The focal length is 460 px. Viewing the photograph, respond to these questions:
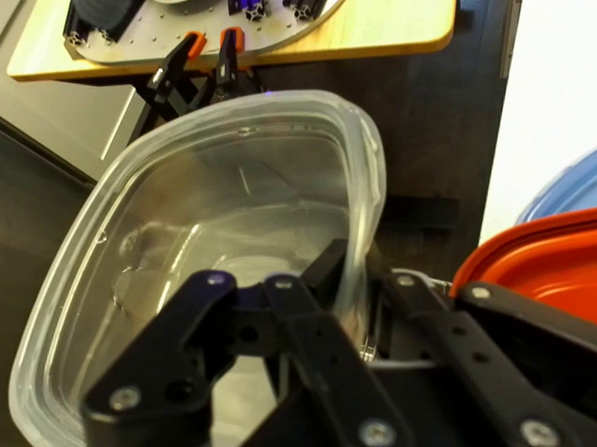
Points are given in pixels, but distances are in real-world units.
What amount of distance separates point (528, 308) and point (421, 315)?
3.0 cm

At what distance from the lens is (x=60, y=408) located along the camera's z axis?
0.179 meters

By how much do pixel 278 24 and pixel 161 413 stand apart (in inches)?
22.64

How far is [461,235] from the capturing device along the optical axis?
3.879ft

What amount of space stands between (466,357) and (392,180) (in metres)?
1.290

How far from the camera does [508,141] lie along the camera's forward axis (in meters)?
0.285

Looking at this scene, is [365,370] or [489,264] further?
[489,264]

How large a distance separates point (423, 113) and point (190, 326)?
1.408 meters

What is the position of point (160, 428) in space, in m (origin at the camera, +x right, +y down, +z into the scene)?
(-0.026, 0.038, 0.082)

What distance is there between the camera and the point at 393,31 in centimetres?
53.2

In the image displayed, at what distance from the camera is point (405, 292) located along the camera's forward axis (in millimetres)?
127

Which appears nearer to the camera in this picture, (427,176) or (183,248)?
(183,248)

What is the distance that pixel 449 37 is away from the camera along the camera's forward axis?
51.8 cm

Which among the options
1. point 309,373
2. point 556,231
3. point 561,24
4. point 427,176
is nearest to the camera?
point 309,373

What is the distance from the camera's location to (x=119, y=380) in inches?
3.46

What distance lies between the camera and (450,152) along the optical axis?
1324mm

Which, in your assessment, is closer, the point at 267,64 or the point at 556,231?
the point at 556,231

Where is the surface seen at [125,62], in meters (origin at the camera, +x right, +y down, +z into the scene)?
(-0.253, -0.236, 0.651)

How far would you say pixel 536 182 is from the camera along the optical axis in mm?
270

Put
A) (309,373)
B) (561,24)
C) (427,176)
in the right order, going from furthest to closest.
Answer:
(427,176) > (561,24) > (309,373)

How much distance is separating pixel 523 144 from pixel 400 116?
1.200m

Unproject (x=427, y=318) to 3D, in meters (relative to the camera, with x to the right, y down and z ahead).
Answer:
(0.030, 0.022, 0.108)

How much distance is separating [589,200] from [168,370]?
25.0 cm
